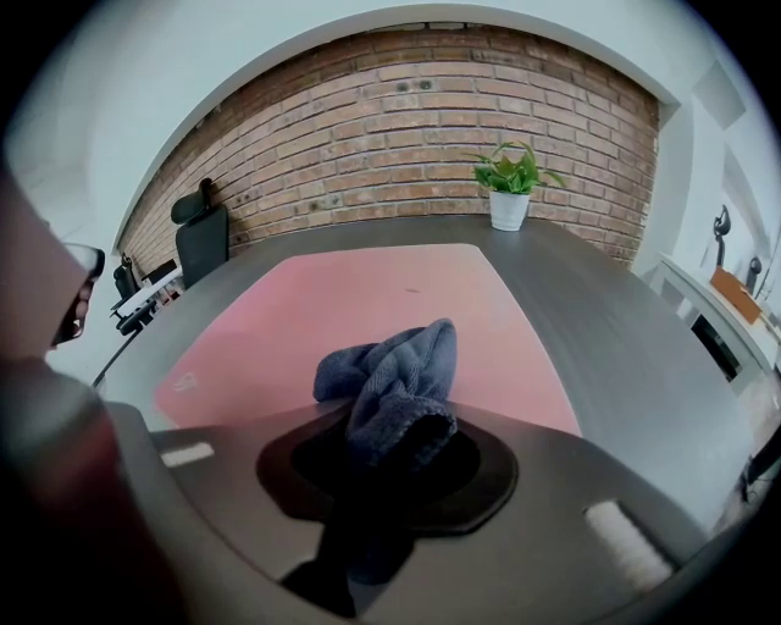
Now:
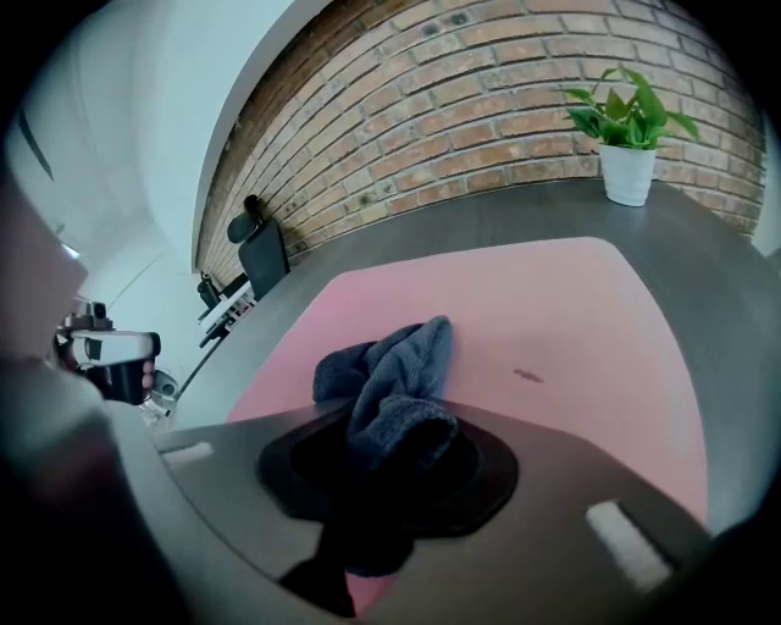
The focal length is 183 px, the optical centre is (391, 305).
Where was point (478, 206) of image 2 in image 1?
[401, 225]
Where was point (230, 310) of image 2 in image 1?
[153, 297]
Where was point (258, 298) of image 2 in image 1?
[186, 286]
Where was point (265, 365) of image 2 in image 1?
[222, 314]
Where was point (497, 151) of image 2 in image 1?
[422, 189]
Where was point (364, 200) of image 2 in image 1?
[313, 206]
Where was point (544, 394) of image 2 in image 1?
[420, 298]
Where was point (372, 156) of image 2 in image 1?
[329, 172]
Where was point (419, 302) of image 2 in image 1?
[353, 269]
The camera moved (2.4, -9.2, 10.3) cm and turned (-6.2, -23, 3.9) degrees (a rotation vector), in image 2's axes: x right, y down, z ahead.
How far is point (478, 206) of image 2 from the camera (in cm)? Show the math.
In image 1: (401, 225)
Lens distortion: too large to triangulate
Depth by eye ≈ 34.3 cm
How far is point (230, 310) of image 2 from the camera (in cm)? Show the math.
In image 1: (153, 297)
Lens distortion: too large to triangulate
Depth by eye ≈ 103.8 cm
